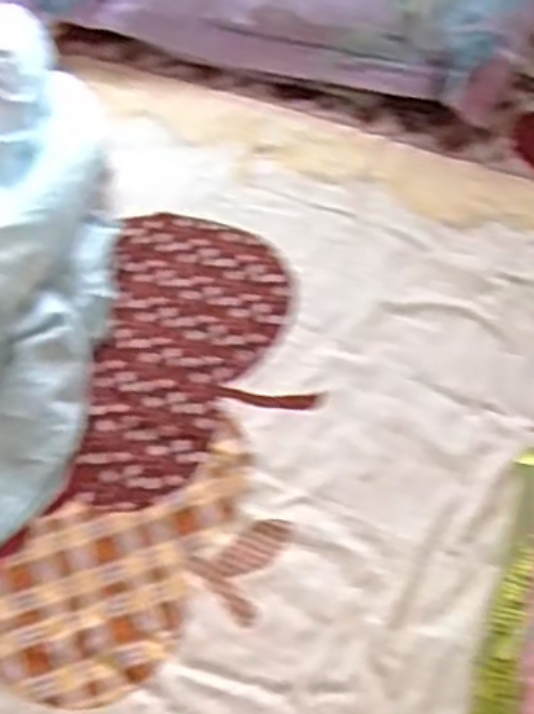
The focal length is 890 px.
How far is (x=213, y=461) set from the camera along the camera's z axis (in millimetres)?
961

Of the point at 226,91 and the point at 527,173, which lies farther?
the point at 226,91

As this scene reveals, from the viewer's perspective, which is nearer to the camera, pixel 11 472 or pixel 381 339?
pixel 11 472

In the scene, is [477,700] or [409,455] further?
[409,455]

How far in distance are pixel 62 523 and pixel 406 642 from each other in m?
0.369

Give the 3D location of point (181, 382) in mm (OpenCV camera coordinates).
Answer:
(-98, 30, 1019)

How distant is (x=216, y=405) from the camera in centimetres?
100.2

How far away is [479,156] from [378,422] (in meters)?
0.437

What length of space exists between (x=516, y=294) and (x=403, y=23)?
1.330 feet

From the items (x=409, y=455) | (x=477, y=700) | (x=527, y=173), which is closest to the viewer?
(x=477, y=700)

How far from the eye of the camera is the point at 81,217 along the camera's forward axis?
1.074m

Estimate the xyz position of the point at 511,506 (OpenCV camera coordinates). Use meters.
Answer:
(0.248, 0.153, 0.921)

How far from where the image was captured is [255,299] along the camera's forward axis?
109.4 centimetres

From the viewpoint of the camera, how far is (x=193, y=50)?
133.3 centimetres

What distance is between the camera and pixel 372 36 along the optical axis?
1.243m

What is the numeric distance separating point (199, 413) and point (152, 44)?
62.9 centimetres

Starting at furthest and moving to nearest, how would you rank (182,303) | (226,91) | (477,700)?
(226,91), (182,303), (477,700)

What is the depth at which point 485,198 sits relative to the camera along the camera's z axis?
1.162 m

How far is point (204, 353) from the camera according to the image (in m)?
1.041

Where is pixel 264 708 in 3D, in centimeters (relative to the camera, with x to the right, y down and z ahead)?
(-0.1, 32.6, 80.5)

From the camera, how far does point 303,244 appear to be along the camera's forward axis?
1137 mm

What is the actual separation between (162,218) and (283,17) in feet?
1.144

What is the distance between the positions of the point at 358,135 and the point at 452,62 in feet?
0.477
